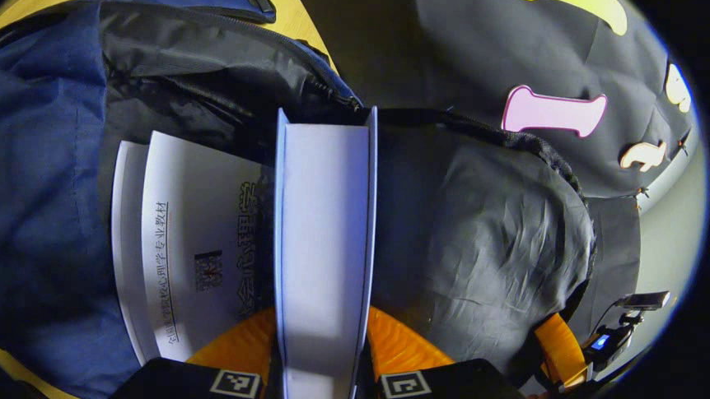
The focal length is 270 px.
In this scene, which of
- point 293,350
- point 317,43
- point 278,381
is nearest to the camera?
point 278,381

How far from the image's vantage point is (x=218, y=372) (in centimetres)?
5.8

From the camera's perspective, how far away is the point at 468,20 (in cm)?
28.6

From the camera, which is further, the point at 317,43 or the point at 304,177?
the point at 317,43

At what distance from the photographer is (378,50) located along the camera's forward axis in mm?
385

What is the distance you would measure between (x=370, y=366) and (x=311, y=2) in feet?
1.515

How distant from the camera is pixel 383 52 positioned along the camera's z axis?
386 millimetres

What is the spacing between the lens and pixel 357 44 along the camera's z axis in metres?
0.376

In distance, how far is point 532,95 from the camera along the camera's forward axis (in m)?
0.393

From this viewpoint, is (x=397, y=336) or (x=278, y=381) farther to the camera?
(x=397, y=336)

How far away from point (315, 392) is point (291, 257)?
3.49 inches

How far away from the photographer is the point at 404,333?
10.8 centimetres

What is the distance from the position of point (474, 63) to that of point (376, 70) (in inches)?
7.36

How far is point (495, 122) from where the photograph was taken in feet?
1.663

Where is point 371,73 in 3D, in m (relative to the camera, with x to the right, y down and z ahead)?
(0.039, -0.275, 0.449)

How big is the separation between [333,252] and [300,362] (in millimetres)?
66

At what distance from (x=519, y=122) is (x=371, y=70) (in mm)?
344

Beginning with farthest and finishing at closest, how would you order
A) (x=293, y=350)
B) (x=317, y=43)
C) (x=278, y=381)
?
(x=317, y=43) → (x=293, y=350) → (x=278, y=381)

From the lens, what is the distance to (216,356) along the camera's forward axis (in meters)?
0.074

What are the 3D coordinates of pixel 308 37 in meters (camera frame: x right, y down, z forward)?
(-0.064, -0.284, 0.324)

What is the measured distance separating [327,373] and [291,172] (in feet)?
0.362

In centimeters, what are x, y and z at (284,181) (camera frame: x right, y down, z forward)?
(-2.8, -0.8, 10.1)

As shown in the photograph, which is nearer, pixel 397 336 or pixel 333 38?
pixel 397 336
